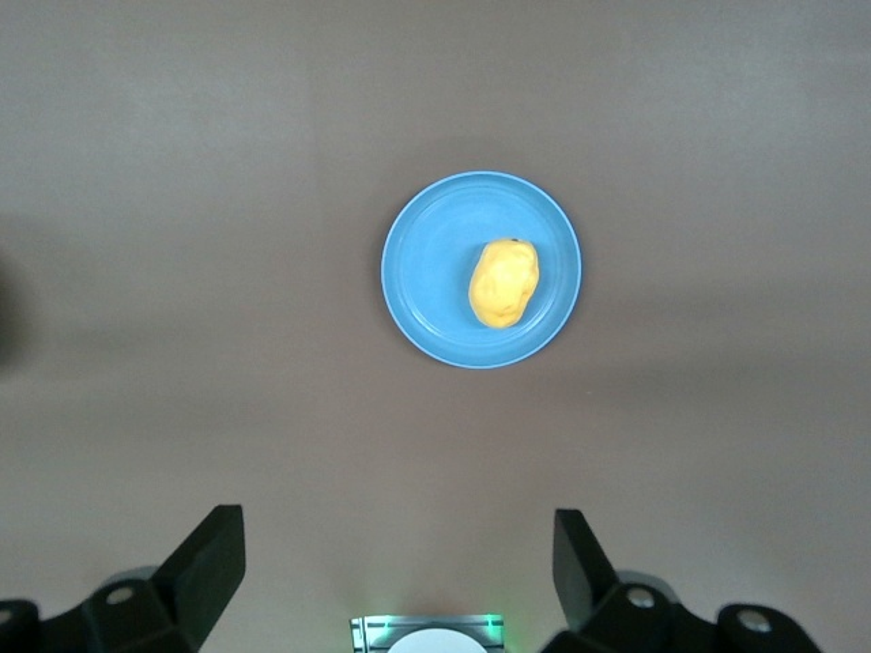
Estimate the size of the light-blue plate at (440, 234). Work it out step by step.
Real size ~ 19.8 cm
Edge pixels: (381, 270), (580, 270)
Size in the image = 580 - 381 = 199 px
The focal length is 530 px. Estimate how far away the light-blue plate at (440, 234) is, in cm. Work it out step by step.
Depth = focal length * real size / size in the image = 530 * 19.8 / 199 = 52.7 cm
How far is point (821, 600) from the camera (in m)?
0.641
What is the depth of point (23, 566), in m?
0.659
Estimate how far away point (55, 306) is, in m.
0.567
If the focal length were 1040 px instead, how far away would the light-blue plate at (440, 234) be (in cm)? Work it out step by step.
Depth = focal length * real size / size in the image = 1040 * 19.8 / 199 = 103.5 cm
